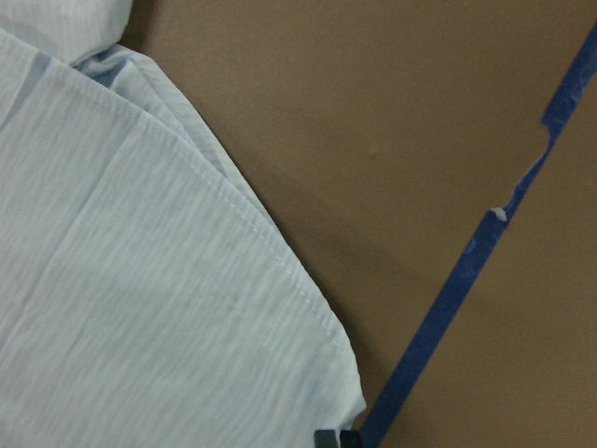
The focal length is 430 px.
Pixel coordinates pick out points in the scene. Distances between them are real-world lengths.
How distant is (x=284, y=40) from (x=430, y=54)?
0.066 m

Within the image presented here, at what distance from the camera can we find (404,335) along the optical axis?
0.603 feet

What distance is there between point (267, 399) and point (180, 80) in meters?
0.150

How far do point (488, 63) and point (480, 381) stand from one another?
0.135 m

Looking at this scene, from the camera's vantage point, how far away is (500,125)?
18.3 cm

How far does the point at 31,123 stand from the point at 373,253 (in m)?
0.178

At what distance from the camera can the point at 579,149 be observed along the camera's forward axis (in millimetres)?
178

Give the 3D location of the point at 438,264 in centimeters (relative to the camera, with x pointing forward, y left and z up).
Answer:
(18.4, -5.9, -1.8)

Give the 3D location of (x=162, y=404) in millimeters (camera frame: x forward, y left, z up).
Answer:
(193, 61, -81)

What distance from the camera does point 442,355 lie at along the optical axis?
181 millimetres

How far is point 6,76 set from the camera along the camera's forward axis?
8.56 inches

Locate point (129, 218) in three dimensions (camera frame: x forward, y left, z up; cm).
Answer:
(20.1, 7.9, 0.2)

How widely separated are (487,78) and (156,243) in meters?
0.163

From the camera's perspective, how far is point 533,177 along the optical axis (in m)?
0.180

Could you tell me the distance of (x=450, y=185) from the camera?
0.607ft

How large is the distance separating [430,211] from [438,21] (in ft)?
0.275

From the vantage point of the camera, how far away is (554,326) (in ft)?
0.576

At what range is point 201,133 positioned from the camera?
20.1 cm

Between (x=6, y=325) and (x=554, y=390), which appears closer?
(x=554, y=390)

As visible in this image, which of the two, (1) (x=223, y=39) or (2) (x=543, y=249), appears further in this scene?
(1) (x=223, y=39)

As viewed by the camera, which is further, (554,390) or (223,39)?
(223,39)
